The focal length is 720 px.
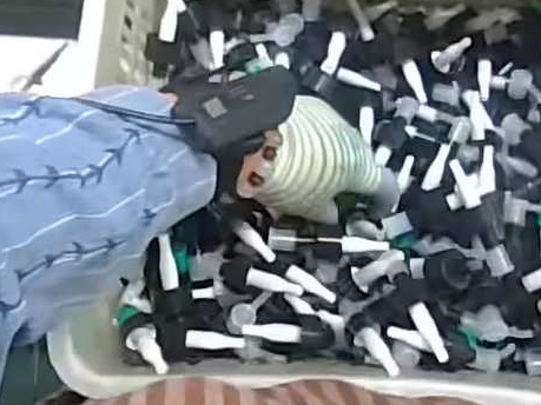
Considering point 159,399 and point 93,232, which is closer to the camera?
point 159,399

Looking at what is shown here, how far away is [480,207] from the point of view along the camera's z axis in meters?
0.54

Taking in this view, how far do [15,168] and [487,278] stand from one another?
354mm

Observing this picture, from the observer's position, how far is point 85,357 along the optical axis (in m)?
0.50

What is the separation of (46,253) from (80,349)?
0.573 ft

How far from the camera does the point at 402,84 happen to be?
2.091 feet

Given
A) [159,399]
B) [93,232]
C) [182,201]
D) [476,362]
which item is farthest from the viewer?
[476,362]

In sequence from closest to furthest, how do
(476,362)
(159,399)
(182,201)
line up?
(159,399)
(182,201)
(476,362)

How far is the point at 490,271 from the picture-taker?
53.5 cm

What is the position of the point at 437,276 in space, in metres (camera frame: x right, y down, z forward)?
(0.122, 0.052, 0.524)

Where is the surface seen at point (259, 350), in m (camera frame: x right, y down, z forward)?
(-0.006, 0.106, 0.539)

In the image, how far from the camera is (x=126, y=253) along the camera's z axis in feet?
1.25

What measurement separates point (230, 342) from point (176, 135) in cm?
19.2

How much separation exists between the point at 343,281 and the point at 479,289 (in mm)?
101

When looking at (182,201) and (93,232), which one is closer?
(93,232)

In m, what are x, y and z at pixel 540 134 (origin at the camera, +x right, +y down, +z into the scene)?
(0.226, -0.057, 0.589)

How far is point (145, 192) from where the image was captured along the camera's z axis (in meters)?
0.37

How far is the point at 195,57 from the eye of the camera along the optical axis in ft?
2.04

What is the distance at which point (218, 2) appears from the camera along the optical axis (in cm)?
60.6

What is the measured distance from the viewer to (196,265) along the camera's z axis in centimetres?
57.8

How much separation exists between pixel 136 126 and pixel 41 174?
0.06m

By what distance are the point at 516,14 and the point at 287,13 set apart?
204 mm
